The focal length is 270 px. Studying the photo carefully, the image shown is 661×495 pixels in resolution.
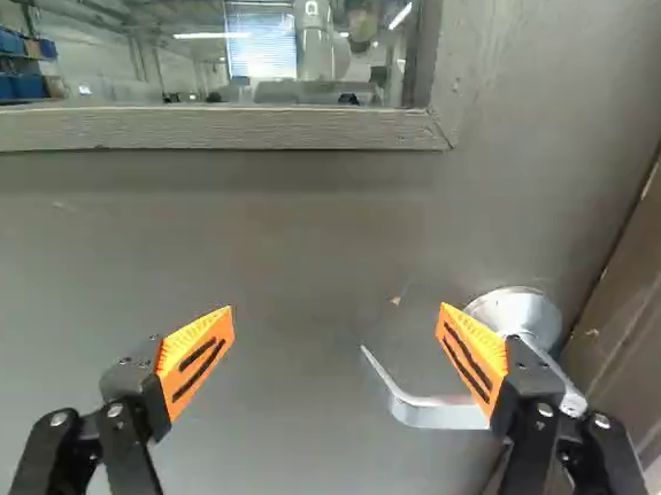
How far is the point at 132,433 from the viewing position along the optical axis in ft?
0.310

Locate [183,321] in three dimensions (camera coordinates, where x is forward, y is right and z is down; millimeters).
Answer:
(225, -121, 61)

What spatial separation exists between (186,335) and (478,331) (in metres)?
0.154

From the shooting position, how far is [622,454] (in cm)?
8.6

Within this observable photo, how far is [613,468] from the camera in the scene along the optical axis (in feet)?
0.270

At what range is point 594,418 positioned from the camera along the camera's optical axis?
0.101m

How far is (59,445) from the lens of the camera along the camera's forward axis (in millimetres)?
89

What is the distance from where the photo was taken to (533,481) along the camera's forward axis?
3.18 inches

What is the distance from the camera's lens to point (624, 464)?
0.273ft

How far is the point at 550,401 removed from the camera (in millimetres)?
111

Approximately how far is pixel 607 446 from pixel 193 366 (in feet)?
0.567

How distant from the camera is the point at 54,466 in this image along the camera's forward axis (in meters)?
0.083

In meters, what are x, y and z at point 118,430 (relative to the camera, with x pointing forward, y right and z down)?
(0.096, -0.076, 0.065)

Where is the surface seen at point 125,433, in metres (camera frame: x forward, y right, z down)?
(0.095, -0.072, 0.066)
